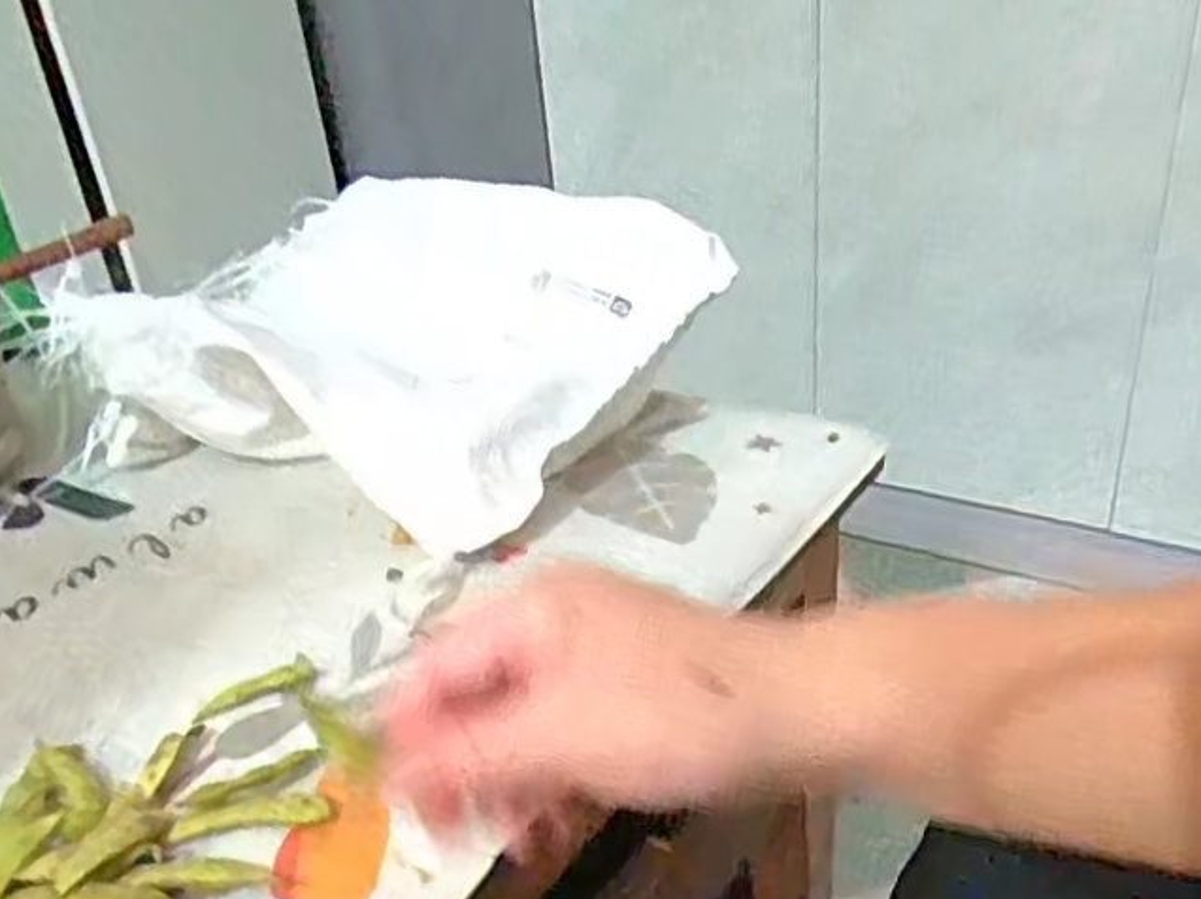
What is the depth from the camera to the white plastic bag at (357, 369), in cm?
61.3
